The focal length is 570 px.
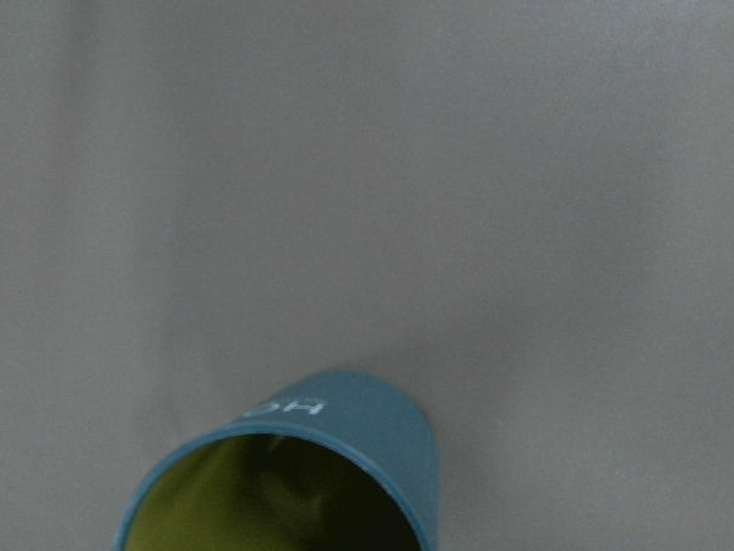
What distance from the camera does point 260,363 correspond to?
9.44 inches

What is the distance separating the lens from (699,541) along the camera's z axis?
215mm

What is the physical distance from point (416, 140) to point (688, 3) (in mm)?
114

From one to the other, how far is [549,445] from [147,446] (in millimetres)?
170

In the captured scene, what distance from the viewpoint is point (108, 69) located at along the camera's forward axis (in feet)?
0.817

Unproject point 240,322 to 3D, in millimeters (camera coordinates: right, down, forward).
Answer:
(-54, 20, 241)

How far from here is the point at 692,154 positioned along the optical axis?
0.213 m

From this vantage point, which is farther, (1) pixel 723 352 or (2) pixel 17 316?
(2) pixel 17 316

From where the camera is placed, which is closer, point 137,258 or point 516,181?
point 516,181

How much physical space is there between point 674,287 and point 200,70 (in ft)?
0.694

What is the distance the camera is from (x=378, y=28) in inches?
9.07

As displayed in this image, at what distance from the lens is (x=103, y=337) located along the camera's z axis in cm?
25.1

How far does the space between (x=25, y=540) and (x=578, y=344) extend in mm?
258

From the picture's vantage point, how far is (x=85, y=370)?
0.828 feet

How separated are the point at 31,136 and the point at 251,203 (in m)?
0.108

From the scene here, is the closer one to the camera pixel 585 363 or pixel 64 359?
pixel 585 363

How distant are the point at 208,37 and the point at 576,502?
24.3 cm

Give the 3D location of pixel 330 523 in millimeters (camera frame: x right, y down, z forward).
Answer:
(-14, 93, 213)

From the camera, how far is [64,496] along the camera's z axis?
254 millimetres

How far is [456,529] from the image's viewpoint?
0.229 metres

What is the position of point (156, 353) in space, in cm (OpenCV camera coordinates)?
(-9.1, 3.4, 24.7)
